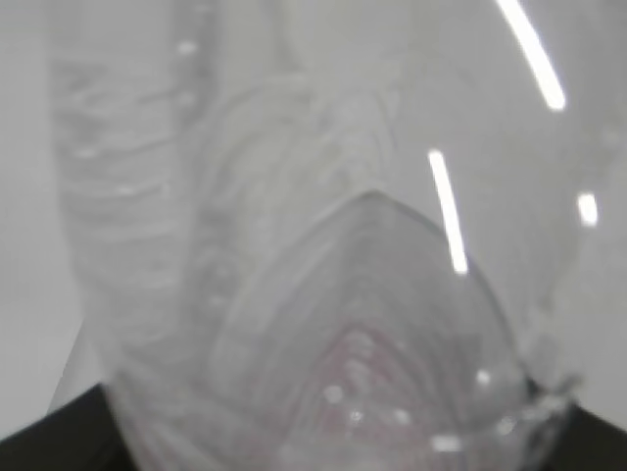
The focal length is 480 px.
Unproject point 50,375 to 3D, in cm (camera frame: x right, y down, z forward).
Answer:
(-20.4, 12.1, 37.2)

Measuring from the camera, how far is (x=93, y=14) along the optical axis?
1.383 feet

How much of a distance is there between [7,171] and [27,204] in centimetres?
3.2

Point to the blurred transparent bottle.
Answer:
(323,276)

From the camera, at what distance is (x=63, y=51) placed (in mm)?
416

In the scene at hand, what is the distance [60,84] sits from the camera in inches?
16.53

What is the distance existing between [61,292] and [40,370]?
6.0 cm

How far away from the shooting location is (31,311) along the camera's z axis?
0.389 metres

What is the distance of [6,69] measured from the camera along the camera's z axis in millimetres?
383

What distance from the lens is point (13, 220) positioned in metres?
0.407

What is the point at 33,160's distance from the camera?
420mm

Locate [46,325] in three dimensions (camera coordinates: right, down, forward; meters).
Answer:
(-0.214, 0.085, 0.385)

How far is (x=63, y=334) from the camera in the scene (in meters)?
0.383

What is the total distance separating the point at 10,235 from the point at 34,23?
17.6 cm
